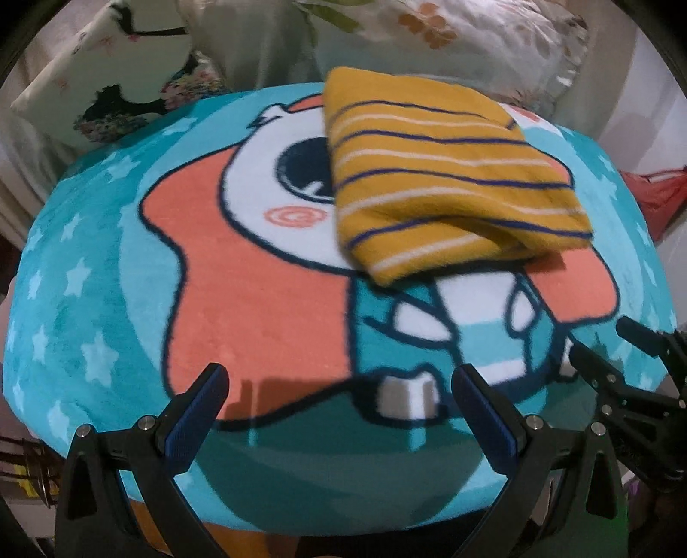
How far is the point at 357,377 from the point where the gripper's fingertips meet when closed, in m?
0.030

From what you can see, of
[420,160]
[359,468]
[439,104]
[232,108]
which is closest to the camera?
[359,468]

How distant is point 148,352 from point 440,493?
224 mm

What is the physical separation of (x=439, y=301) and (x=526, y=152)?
0.472 ft

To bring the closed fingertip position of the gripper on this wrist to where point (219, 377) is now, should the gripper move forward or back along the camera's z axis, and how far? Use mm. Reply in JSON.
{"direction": "back", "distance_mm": 34}

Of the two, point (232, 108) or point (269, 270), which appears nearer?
point (269, 270)

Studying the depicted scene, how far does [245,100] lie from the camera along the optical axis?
290 millimetres

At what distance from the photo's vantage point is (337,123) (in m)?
0.187

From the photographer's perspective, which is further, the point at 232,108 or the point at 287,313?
the point at 232,108

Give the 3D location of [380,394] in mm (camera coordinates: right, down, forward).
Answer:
(24, 64, 147)

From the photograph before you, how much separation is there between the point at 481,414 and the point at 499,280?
13.2cm

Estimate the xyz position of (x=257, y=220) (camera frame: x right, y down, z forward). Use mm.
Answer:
(-65, -53, 197)

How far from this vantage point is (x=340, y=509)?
11.6cm

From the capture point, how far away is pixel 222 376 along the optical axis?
0.329ft

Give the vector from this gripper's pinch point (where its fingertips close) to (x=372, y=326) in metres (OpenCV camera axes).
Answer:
(0.020, -0.010, 0.034)

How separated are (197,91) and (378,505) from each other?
1.713 feet

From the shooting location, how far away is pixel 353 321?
0.166 metres

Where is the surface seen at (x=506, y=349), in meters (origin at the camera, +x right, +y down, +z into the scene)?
(0.117, 0.044, 0.155)

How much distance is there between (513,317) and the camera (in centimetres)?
16.4

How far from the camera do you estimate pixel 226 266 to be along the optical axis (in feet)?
0.596

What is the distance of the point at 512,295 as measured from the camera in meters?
0.171

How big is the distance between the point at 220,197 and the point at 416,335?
0.647 feet

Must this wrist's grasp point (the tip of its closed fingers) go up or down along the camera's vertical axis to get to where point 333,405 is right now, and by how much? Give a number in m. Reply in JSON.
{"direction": "down", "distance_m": 0.035}

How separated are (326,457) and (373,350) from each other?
7.3 centimetres

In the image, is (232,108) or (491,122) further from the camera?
(232,108)

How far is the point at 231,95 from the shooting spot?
0.300m

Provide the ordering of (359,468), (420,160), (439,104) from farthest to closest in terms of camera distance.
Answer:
(439,104)
(420,160)
(359,468)
